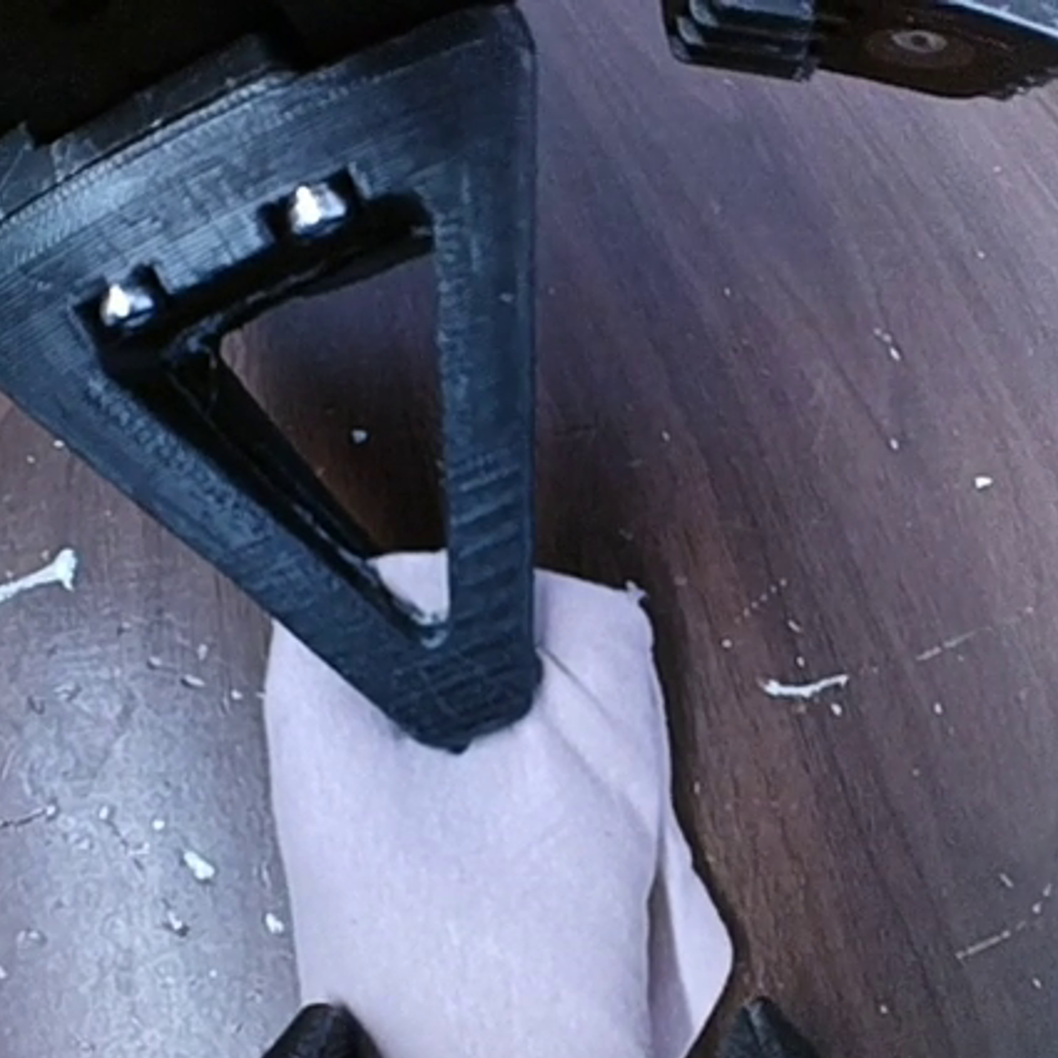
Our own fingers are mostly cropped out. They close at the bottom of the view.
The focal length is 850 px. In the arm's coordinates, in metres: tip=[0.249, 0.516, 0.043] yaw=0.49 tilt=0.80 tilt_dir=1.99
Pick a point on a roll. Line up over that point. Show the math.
Roll: at (491, 922)
Going straight down, the gripper lands at: (539, 1046)
Gap right in the image ≈ -0.005 m
Gap up in the image ≈ 0.015 m
Image right, in the arm's axes = (cos(yaw), sin(yaw)) = (cos(0.49), sin(0.49)) = (0.882, 0.471)
Image up, in the arm's axes = (-sin(yaw), cos(yaw)) = (-0.471, 0.882)
Move = gap right × image right + gap up × image up = -0.005 × (0.882, 0.471) + 0.015 × (-0.471, 0.882) = (-0.011, 0.011) m
New position = tip + move = (0.249, 0.516) + (-0.011, 0.011) = (0.238, 0.527) m
Distance to move = √((-0.011)² + 0.011²) = 0.016 m
Lined up to begin with (within 0.02 m)? 0.016 < 0.02, so yes
